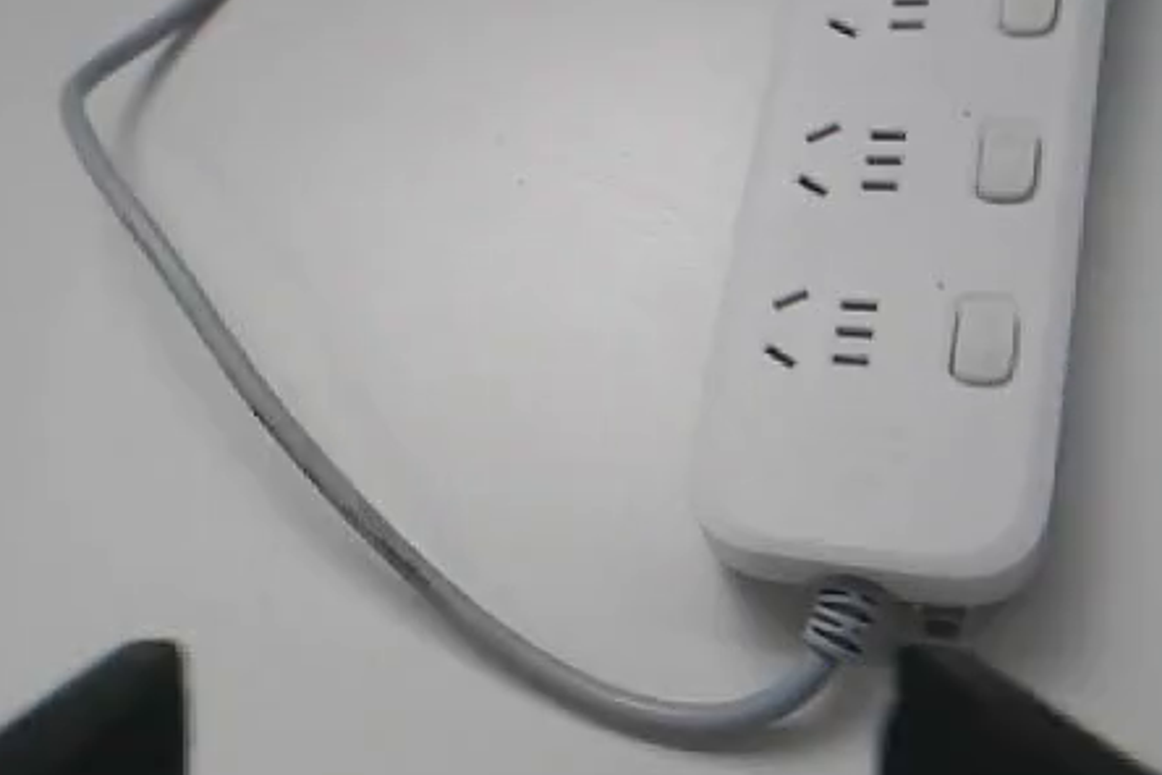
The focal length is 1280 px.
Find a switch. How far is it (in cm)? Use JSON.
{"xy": [987, 318], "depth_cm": 25.8}
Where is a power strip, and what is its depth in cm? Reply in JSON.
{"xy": [888, 362], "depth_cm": 26.2}
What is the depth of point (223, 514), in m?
0.348
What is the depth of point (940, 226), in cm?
26.7
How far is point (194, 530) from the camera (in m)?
0.349
